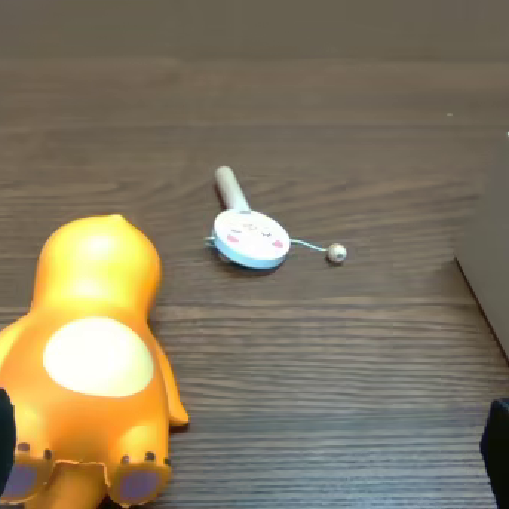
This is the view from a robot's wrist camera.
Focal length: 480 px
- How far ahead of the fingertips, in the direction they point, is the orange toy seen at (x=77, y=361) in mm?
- 60 mm
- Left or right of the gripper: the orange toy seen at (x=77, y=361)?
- left
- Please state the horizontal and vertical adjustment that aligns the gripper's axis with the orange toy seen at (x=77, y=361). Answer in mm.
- 60 mm to the left, 38 mm down
